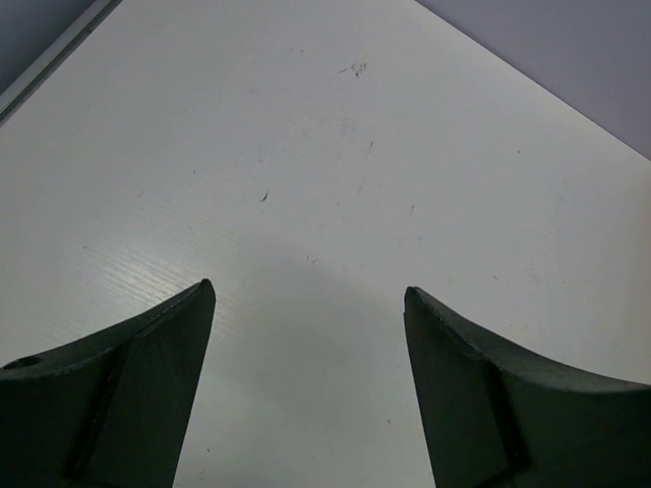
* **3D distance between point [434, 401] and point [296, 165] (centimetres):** 34
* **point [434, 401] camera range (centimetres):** 11
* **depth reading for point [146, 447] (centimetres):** 10
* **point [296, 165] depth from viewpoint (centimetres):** 41
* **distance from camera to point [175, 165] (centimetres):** 37
